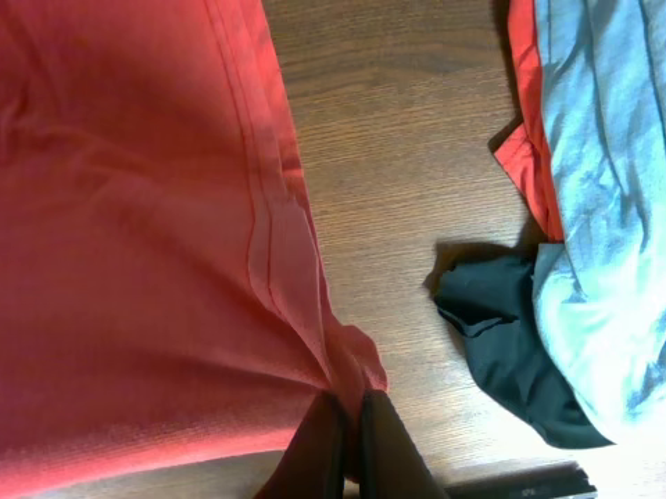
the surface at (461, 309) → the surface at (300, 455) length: 25.4 cm.
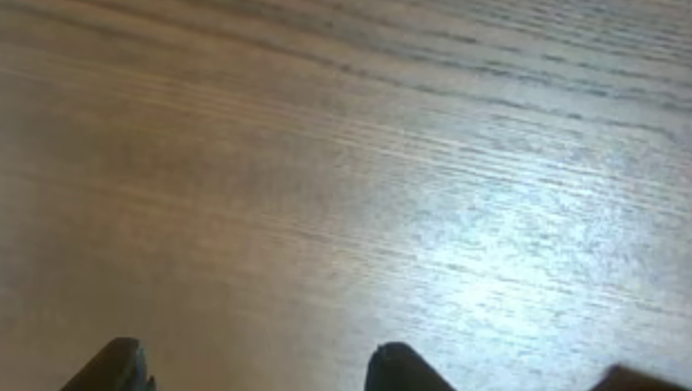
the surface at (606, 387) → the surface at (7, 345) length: 26.2 cm.
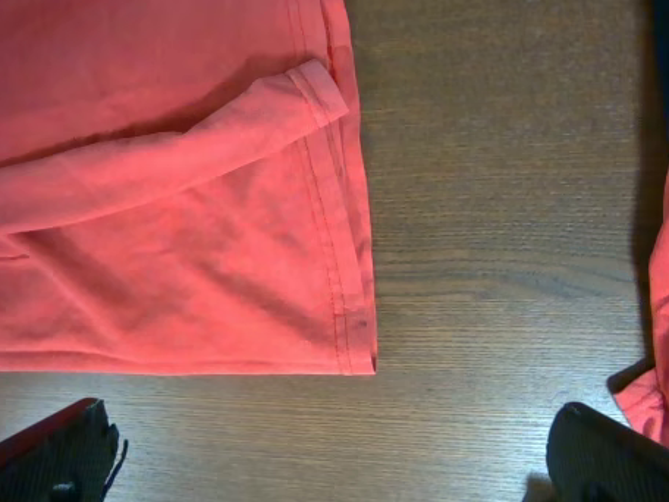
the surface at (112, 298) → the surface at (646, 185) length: 30.6 cm.
